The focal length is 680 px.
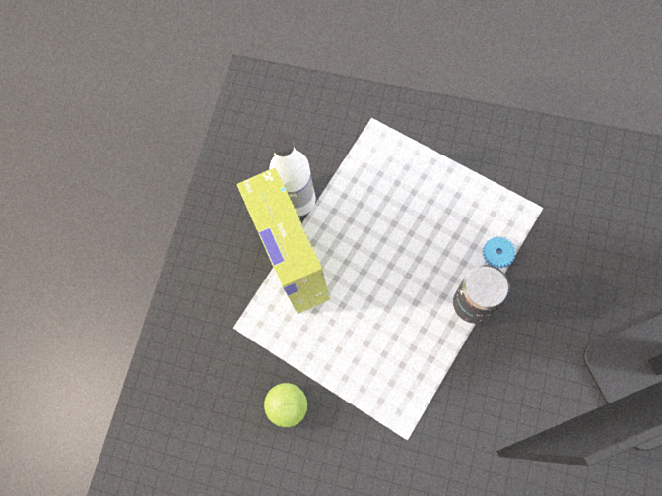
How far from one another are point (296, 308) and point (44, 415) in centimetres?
106.9

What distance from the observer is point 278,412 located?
1000mm

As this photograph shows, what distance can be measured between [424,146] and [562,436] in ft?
1.846

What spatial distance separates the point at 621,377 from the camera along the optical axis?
103.8 cm

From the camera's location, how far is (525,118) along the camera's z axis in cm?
117.2

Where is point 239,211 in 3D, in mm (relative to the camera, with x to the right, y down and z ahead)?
(-156, -63, 1152)

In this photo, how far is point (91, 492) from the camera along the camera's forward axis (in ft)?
3.398

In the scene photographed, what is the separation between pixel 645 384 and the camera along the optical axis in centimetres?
103.4

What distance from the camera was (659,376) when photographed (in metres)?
1.036

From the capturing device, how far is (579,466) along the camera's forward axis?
39.99 inches

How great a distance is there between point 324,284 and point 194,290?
0.830ft

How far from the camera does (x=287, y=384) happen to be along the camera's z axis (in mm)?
1026

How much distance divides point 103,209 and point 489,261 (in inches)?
48.69

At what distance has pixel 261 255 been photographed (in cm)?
112.8

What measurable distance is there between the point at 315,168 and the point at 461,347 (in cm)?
38.4

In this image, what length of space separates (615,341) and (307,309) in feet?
1.546

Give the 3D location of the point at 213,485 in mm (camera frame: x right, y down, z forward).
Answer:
(-181, 365, 1031)

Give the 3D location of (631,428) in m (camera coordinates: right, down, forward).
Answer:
(0.260, 0.157, 0.603)
